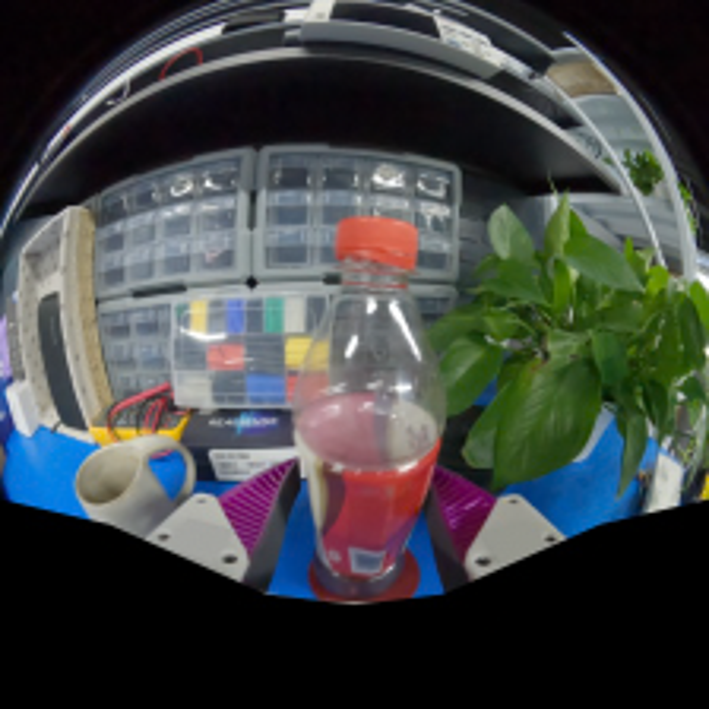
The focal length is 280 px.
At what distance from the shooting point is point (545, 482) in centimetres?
25.0

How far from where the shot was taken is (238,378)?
0.293 m

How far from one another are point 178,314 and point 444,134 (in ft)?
1.454

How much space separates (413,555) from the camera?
180 mm

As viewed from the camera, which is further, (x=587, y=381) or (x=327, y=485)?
(x=587, y=381)

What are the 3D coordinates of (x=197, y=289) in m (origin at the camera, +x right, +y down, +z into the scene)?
(-0.202, -0.081, 0.305)

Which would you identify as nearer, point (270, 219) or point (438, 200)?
point (270, 219)

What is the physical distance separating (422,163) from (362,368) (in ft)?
1.146

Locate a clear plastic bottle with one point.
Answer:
(371, 413)

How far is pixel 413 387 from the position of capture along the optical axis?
9.2 cm

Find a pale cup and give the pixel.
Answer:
(128, 482)

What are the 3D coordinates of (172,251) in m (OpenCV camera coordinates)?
(-0.241, -0.133, 0.285)

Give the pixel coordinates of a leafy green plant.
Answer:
(574, 333)

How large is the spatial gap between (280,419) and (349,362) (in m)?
0.233

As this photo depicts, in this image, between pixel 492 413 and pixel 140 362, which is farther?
pixel 140 362

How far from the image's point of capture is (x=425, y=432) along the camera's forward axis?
0.303 feet

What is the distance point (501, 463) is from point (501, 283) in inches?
5.07

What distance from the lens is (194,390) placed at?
28.5 cm

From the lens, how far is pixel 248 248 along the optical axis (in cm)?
30.2

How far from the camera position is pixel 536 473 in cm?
14.8
